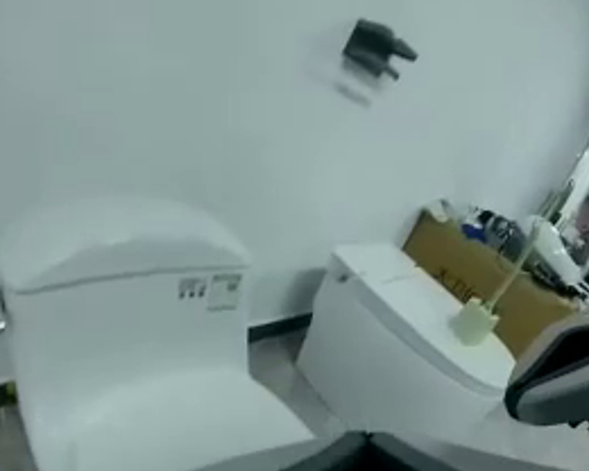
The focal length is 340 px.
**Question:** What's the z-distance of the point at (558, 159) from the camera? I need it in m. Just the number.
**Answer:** 2.873

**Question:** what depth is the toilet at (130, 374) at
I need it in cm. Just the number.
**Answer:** 50.8

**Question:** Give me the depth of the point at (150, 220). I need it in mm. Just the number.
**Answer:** 508

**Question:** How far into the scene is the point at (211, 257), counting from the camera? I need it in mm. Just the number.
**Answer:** 553

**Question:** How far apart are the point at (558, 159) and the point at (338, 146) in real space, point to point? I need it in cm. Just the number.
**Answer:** 320.0

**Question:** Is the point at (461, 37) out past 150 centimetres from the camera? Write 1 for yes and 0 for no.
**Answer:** 0

